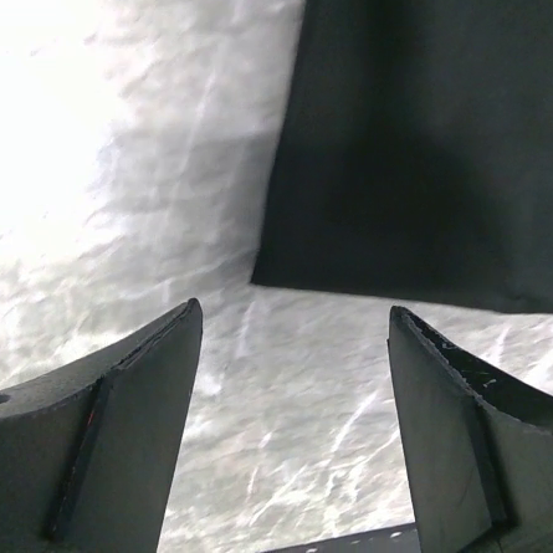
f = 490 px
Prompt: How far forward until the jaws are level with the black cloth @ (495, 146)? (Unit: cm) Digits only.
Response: 5.2

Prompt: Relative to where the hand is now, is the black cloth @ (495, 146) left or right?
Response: right

